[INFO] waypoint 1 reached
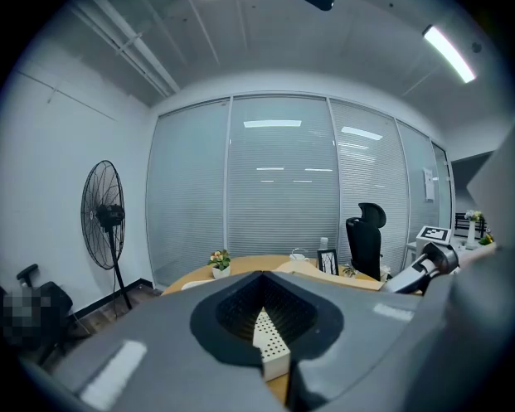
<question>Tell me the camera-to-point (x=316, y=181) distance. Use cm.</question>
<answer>104.2</answer>
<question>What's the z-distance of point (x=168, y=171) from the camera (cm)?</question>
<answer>119.5</answer>
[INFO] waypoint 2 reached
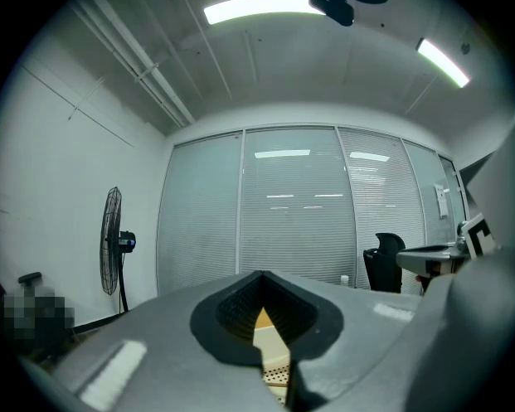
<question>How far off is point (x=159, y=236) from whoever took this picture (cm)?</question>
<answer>124.6</answer>
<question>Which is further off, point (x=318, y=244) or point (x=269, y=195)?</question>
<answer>point (x=269, y=195)</answer>
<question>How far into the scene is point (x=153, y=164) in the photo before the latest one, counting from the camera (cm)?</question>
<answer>122.6</answer>
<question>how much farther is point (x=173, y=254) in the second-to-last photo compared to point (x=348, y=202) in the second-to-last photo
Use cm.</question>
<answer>16.1</answer>
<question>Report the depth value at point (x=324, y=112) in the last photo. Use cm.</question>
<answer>124.3</answer>
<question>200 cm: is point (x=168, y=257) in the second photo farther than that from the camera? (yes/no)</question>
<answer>no</answer>
